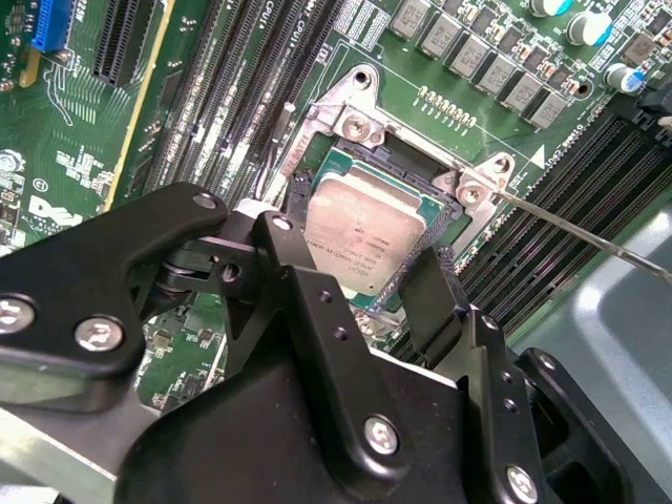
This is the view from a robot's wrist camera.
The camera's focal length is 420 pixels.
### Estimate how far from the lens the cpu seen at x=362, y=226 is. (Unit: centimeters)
Looks like 14.7 cm.

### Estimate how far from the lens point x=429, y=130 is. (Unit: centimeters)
Looks like 13.6 cm.

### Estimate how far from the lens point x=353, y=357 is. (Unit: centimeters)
Looks like 7.6 cm.

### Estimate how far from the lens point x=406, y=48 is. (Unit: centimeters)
Looks like 12.4 cm.

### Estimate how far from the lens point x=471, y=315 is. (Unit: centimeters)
Looks like 11.9 cm.

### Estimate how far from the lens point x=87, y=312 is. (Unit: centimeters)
Looks like 6.4 cm.

